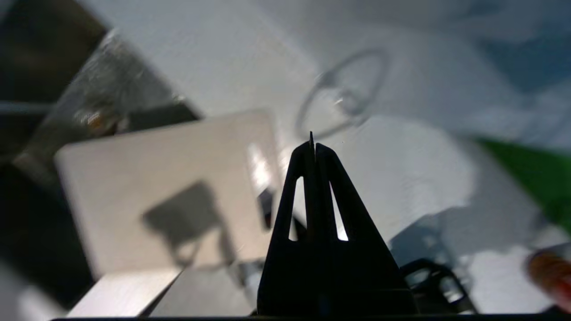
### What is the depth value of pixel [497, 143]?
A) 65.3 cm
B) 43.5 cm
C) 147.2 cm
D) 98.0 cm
B) 43.5 cm

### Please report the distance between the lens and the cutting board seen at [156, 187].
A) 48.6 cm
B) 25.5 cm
A) 48.6 cm

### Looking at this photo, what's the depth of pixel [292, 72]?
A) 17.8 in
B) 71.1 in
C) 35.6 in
A) 17.8 in

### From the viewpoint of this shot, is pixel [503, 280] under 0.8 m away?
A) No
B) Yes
B) Yes

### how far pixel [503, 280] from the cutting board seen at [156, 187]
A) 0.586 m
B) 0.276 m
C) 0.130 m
A) 0.586 m

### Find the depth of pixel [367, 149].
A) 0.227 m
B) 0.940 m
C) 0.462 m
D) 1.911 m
C) 0.462 m

